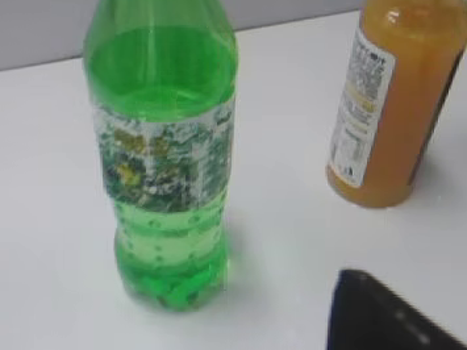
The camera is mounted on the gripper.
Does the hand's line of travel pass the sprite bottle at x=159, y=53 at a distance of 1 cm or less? No.
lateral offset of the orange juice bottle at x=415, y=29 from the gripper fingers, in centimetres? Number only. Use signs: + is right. 12.0
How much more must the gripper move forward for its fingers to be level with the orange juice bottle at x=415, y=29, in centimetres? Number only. 19.0
